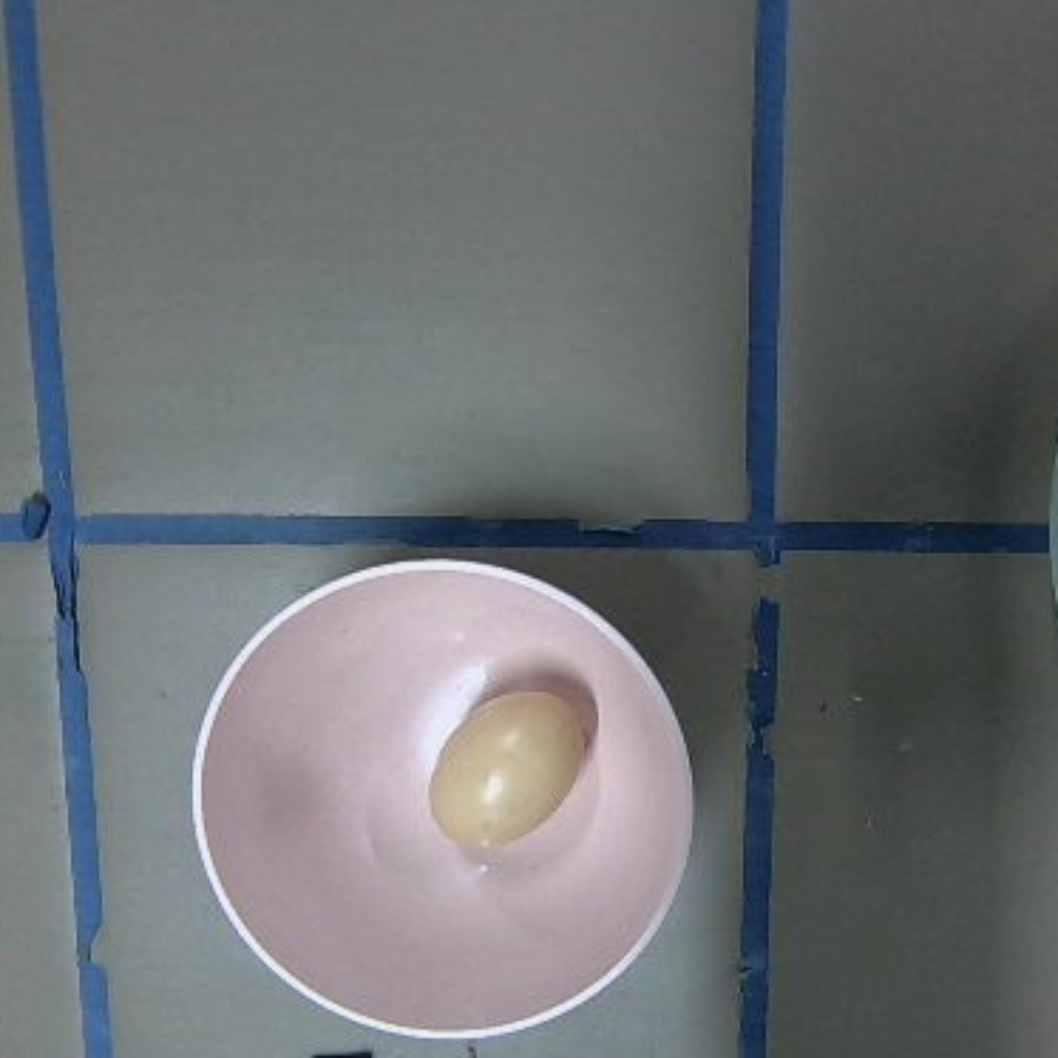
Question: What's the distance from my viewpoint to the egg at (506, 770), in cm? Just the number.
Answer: 41.9

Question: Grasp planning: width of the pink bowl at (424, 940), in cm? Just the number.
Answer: 14.7

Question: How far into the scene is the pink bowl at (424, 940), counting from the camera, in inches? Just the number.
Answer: 16.6

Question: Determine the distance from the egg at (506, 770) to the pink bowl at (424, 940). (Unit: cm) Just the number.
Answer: 6.2

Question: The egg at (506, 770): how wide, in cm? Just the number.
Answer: 5.7

